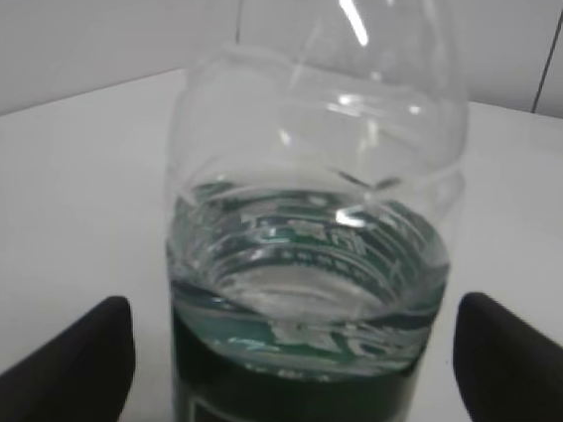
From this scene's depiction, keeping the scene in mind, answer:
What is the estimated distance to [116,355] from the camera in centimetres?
11.0

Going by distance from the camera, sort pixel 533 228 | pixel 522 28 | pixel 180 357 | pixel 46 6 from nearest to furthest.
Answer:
pixel 180 357
pixel 533 228
pixel 46 6
pixel 522 28

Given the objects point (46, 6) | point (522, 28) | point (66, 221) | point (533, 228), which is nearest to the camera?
point (66, 221)

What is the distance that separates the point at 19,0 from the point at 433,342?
40.7cm

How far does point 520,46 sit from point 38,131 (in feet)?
1.629

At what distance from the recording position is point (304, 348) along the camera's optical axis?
0.300ft

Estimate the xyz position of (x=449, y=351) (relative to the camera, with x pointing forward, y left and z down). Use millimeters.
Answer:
(213, -72, 60)

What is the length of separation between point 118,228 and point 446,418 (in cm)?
18.8

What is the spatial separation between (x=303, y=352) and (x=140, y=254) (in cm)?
18.1

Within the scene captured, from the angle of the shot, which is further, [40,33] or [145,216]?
[40,33]

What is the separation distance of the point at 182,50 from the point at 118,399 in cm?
53.9

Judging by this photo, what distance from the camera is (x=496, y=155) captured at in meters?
0.423

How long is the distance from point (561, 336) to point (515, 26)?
42.2 cm

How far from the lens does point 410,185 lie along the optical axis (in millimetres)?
355

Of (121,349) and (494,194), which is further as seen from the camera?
(494,194)

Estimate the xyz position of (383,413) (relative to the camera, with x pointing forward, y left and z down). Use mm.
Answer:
(97, -20, 39)

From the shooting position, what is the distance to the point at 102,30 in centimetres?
47.8

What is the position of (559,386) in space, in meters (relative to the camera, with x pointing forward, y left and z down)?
(0.080, -0.045, 0.028)

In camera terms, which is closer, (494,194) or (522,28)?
(494,194)

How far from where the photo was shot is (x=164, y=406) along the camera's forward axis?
17.7cm

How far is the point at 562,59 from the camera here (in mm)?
515

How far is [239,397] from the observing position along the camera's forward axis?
93 mm

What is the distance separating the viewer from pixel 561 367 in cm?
8.6
